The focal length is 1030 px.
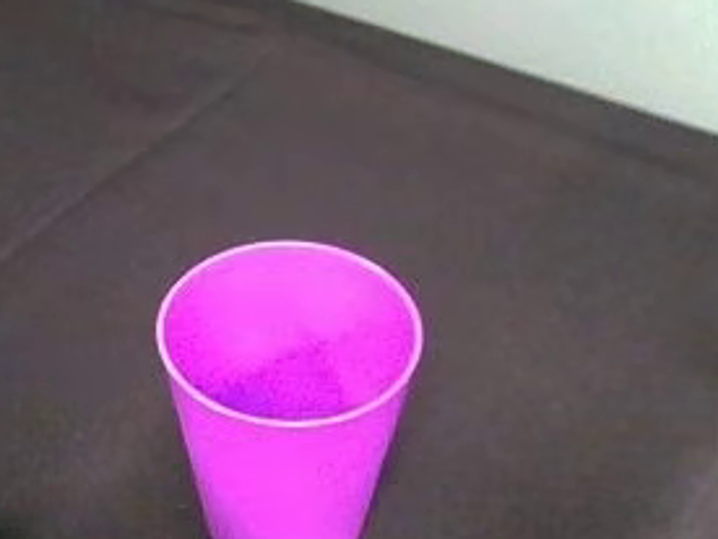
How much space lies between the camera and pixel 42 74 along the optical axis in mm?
483

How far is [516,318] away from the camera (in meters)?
0.377

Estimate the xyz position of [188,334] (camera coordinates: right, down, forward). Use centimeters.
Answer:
(-4.4, 1.7, 26.3)

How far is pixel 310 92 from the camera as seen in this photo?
481mm

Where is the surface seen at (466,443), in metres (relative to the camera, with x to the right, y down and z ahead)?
(0.033, 0.055, 0.332)

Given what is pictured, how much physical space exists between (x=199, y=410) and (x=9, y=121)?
0.893ft

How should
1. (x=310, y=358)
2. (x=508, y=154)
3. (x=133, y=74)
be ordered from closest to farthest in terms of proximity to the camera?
(x=310, y=358)
(x=508, y=154)
(x=133, y=74)

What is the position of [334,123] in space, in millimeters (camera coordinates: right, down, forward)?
(-12, -65, 463)

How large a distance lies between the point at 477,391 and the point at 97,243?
15.6 centimetres

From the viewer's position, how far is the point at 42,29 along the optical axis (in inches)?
20.33

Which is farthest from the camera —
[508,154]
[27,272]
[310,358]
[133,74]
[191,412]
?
[133,74]

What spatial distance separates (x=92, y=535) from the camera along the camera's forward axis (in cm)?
29.4

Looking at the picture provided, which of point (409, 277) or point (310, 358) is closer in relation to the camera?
point (310, 358)

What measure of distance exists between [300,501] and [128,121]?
0.259m

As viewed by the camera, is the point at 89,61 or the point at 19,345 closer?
the point at 19,345

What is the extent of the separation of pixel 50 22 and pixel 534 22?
1.291 feet

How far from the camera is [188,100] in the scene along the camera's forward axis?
473 millimetres

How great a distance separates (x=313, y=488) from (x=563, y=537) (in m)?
0.097

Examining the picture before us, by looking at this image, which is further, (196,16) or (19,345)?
(196,16)

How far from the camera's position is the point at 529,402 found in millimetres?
347

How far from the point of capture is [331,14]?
537mm

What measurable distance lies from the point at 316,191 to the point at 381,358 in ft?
0.537

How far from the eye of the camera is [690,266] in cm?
40.4
